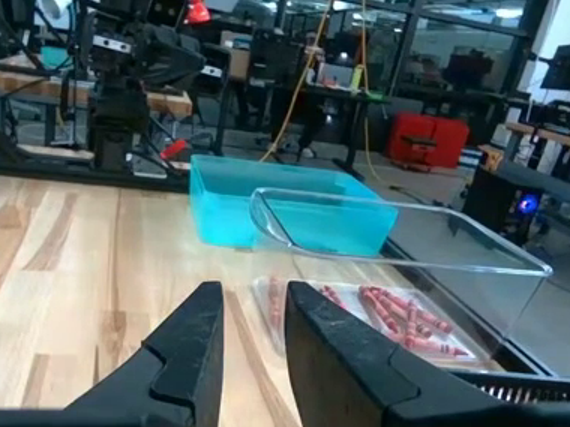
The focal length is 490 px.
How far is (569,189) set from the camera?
3351 millimetres

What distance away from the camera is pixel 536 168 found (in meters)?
3.90

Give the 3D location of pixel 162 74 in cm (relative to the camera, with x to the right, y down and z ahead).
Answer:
(-13.3, -15.1, 51.9)

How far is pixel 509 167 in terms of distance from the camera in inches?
147.27

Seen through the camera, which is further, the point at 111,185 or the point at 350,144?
the point at 350,144

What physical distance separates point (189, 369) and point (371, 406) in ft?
0.08

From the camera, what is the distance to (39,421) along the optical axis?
0.103 feet

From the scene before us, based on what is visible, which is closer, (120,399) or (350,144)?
(120,399)

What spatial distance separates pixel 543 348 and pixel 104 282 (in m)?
2.43

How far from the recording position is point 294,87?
4.29m

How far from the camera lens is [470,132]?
591.6 cm

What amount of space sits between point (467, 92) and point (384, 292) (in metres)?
5.80

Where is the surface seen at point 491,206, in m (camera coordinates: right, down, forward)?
(1.392, -0.046, 3.575)

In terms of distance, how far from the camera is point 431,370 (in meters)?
0.07

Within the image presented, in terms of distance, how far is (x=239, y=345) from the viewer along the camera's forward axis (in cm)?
40.3

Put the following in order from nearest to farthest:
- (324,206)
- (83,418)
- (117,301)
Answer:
(83,418)
(117,301)
(324,206)

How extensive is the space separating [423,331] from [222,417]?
0.22m

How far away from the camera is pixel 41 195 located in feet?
2.01

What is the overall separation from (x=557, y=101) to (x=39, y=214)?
4.13m

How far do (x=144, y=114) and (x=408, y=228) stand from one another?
392 mm

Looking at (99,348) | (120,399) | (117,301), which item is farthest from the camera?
(117,301)

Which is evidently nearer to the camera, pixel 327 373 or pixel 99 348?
pixel 327 373

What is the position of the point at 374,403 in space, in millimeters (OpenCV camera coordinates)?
(11, 25, 65)
